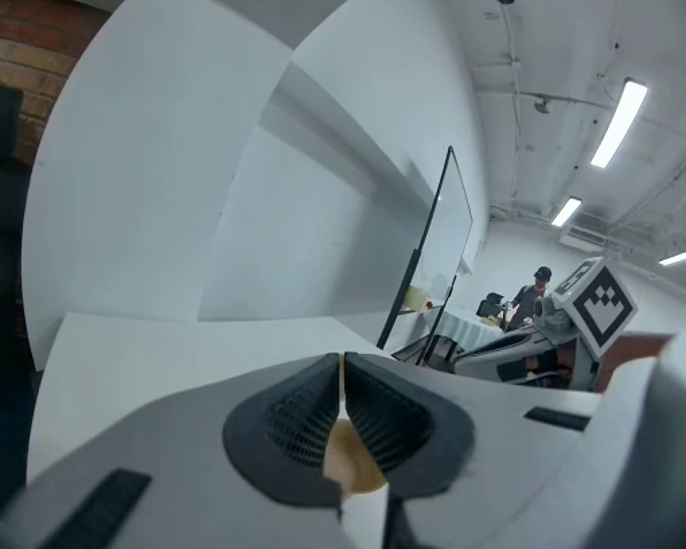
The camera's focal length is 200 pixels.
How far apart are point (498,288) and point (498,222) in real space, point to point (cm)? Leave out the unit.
158.6
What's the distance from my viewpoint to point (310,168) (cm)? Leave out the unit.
67.7
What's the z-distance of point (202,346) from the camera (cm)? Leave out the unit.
35.6
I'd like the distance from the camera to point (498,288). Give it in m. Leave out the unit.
3.958
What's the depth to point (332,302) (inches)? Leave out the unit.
41.3
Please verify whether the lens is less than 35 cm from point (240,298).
no
